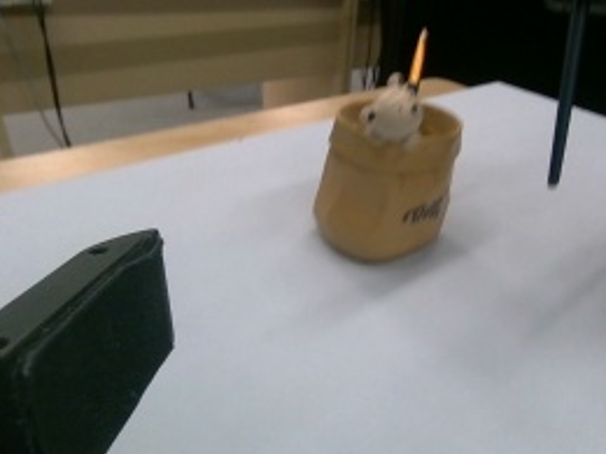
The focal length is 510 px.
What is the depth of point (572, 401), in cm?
22.8
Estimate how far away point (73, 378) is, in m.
0.065
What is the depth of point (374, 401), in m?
0.218
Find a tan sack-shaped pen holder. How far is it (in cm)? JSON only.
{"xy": [381, 201], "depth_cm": 27.9}
